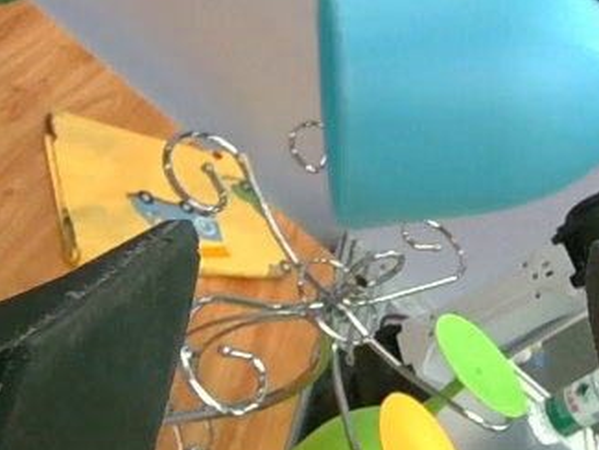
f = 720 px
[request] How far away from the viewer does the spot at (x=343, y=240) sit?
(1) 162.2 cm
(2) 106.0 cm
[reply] 2
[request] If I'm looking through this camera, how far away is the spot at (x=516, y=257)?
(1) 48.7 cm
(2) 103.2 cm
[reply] 2
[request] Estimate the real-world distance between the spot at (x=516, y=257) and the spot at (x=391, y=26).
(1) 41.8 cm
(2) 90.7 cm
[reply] 2
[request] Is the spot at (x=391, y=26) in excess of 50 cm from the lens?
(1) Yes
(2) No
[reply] 2
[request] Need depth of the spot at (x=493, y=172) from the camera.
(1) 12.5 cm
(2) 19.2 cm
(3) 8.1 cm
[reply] 2
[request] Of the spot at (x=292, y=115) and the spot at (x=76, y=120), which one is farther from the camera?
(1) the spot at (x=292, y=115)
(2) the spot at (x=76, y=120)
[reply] 1
